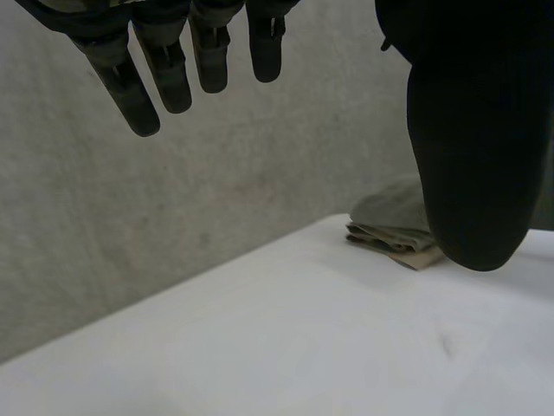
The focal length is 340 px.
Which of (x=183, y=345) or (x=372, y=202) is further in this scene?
(x=372, y=202)

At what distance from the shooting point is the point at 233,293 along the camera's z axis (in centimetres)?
60.5

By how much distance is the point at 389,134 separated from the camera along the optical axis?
118.2 centimetres

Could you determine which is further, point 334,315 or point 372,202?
point 372,202

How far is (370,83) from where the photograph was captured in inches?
42.87

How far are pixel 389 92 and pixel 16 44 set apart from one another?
40.55 inches

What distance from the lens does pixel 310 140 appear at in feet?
3.078

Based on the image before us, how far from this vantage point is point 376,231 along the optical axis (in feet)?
2.165

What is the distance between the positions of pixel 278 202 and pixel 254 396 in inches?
22.25

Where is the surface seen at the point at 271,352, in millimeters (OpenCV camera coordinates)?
(-8, 178, 428)

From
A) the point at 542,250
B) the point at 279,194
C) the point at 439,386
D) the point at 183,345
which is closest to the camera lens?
the point at 439,386

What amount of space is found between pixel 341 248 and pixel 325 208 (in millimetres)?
297

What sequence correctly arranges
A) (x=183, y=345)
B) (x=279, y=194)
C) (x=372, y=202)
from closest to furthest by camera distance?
(x=183, y=345), (x=372, y=202), (x=279, y=194)

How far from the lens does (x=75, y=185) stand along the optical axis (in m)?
0.581

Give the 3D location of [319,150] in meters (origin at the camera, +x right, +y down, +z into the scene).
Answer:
(0.119, -0.171, 0.964)

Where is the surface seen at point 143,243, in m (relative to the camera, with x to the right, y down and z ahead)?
(-0.264, 0.063, 0.664)

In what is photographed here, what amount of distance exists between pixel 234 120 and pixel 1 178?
17.48 inches

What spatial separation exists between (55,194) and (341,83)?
0.790 metres

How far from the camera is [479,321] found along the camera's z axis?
416mm

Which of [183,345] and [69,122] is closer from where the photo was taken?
[183,345]

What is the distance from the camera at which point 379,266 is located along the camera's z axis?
23.74 inches

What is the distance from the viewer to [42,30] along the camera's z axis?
21.02 inches

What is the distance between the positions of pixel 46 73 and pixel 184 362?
19.61 inches
